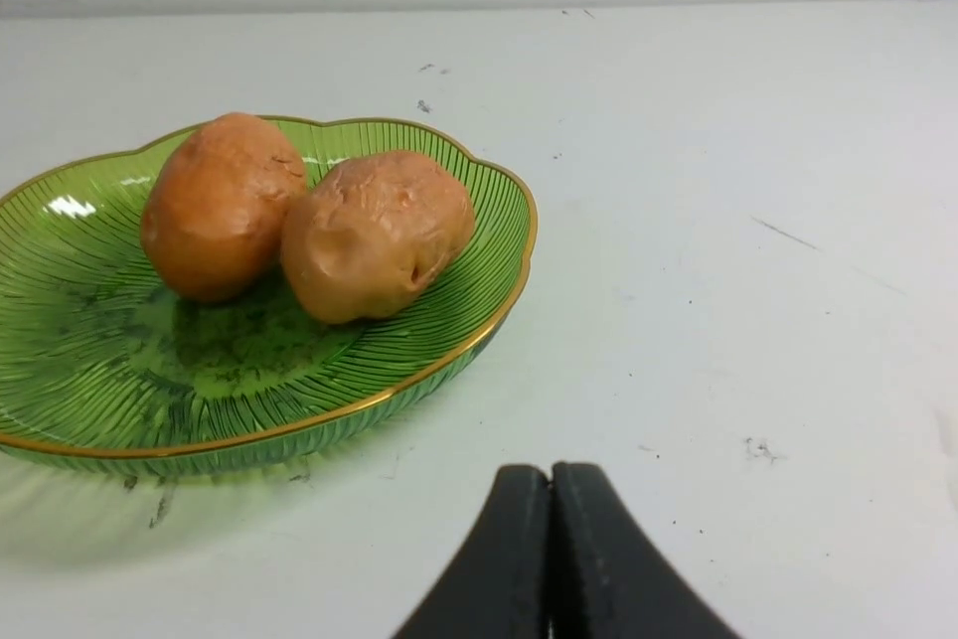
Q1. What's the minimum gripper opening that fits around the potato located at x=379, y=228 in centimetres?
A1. 6.1 centimeters

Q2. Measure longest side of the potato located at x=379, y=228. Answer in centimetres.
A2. It's about 8.7 centimeters long.

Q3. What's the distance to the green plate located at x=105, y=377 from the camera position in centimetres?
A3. About 36.8 centimeters from the camera.

